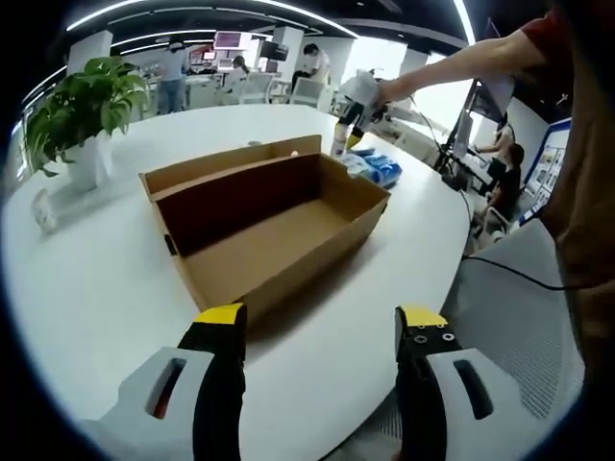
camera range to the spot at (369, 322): 23.1 centimetres
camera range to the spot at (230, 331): 7.9 centimetres
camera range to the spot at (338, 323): 22.4 centimetres
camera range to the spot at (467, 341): 19.3 centimetres
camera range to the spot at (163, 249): 23.0 centimetres
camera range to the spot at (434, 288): 29.4 centimetres
